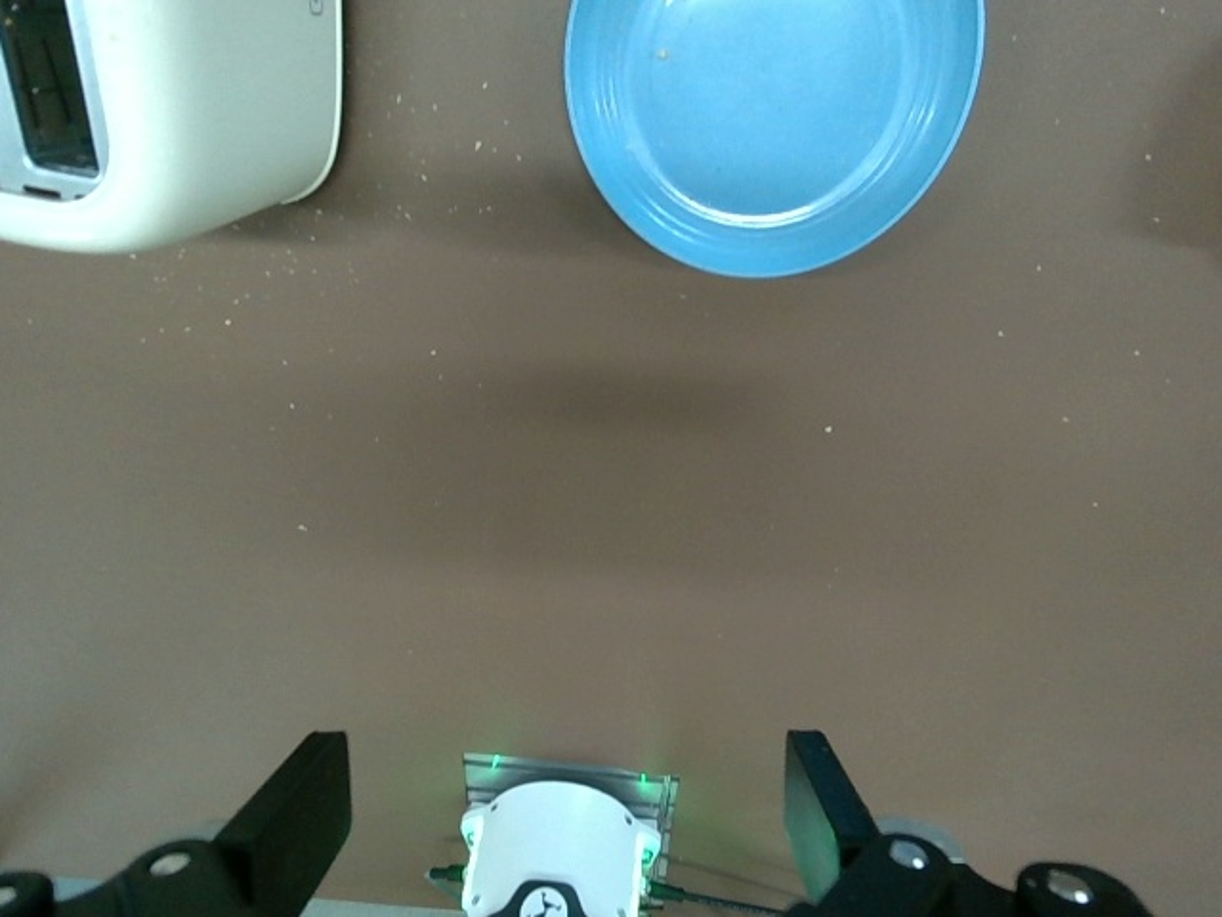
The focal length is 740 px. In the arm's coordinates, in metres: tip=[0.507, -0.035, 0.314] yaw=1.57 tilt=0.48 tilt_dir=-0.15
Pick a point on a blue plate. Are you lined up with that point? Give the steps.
Blue plate: pixel (760, 134)
Where the gripper would land: (638, 283)
Gap right in the picture ≈ 0.065 m
Gap up in the picture ≈ 0.082 m
Picture right, in the arm's axes = (cos(yaw), sin(yaw)) = (cos(1.57), sin(1.57)) = (0.001, 1.000)
Picture up, in the arm's axes = (-sin(yaw), cos(yaw)) = (-1.000, 0.001)
Move = gap right × picture right + gap up × picture up = 0.065 × (0.001, 1.000) + 0.082 × (-1.000, 0.001) = (-0.082, 0.065) m
New position = tip + move = (0.507, -0.035) + (-0.082, 0.065) = (0.425, 0.030) m
Distance to move = √((-0.082)² + 0.065²) = 0.105 m
Lined up (within 0.02 m)? 0.105 ≥ 0.02, so no
